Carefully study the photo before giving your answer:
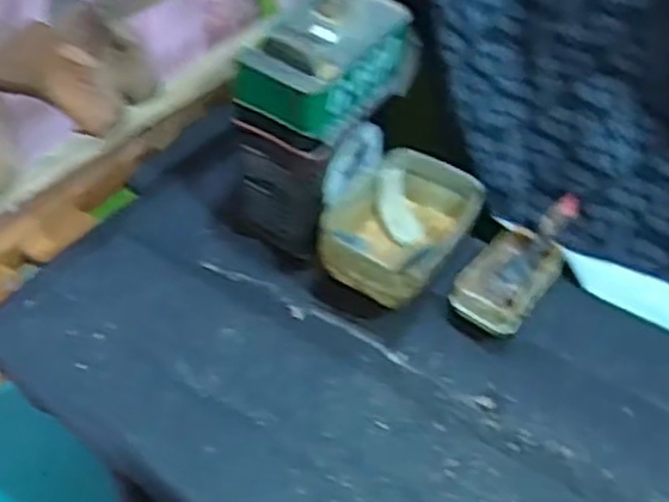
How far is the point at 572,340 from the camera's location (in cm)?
85.4

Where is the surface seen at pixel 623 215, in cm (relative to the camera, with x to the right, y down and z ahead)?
(34.4, -4.0, 100.1)

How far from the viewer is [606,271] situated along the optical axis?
977mm

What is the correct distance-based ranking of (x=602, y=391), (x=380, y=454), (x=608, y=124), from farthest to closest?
(x=608, y=124) > (x=602, y=391) > (x=380, y=454)

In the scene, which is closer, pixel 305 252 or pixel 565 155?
pixel 305 252

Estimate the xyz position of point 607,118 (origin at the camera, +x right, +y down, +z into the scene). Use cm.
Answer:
(30.7, -14.8, 95.3)

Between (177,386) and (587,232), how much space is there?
0.502 meters

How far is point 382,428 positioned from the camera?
76.6cm

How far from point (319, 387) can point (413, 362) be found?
0.115 metres

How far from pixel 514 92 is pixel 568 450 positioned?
416 millimetres

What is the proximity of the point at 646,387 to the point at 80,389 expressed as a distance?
56.9 centimetres

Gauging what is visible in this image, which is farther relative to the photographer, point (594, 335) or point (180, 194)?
point (180, 194)

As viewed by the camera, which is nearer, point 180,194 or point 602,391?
point 602,391

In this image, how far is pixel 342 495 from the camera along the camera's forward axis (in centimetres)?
71.1

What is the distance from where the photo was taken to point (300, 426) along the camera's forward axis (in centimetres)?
77.2

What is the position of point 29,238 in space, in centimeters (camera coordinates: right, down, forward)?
(-36.1, -1.5, 91.4)

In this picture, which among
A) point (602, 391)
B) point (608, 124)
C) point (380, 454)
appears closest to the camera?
point (380, 454)

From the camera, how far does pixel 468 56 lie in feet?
3.071

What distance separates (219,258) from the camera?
0.967 meters

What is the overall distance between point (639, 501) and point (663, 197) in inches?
14.36

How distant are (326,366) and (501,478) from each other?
20.2 centimetres

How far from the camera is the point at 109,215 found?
967 millimetres

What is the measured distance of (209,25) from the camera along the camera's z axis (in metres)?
1.341
